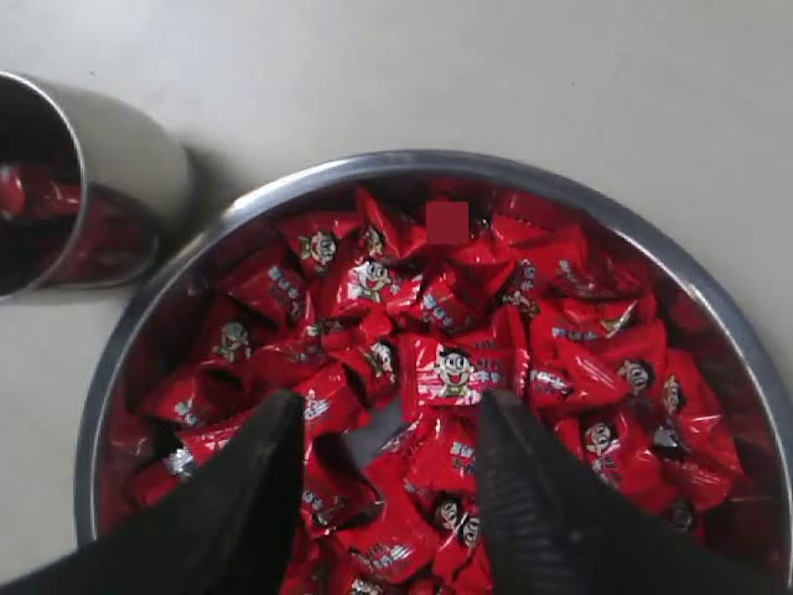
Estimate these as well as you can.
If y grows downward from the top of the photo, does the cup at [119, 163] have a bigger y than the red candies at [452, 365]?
no
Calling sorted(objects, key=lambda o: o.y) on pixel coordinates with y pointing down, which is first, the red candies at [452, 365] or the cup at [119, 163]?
the cup
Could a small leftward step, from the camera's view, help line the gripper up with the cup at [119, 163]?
yes
